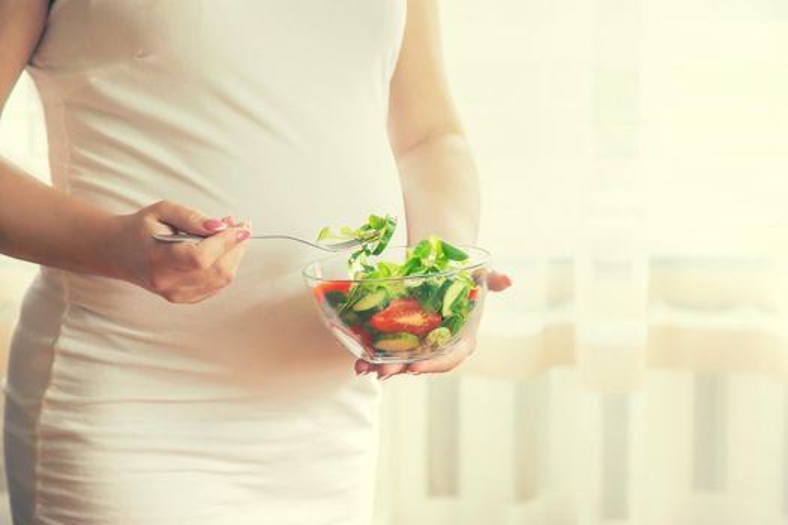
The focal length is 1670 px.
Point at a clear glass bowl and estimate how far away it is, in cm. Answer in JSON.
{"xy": [398, 306], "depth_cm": 140.5}
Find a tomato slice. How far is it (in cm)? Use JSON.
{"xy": [406, 318], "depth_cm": 140.9}
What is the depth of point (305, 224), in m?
1.536
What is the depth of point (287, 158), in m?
1.529
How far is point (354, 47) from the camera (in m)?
1.577
